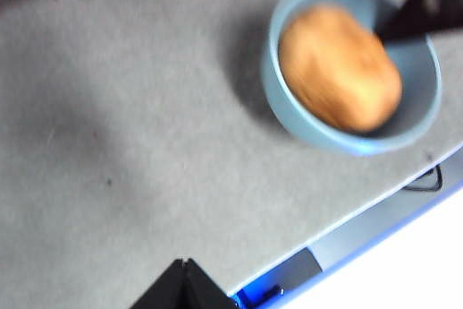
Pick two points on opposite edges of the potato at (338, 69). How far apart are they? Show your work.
Actual span: about 9.0 cm
Edge pixels: (291, 22), (387, 118)
Span in pixels = sqrt((387 - 291)^2 + (118 - 22)^2) = 136 px
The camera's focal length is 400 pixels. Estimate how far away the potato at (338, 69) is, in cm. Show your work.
Depth = focal length * actual span / span in pixels = 400 * 9.0 / 136 = 26.5 cm
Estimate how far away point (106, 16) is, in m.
0.313
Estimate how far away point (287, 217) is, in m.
0.308
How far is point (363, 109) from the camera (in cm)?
26.3
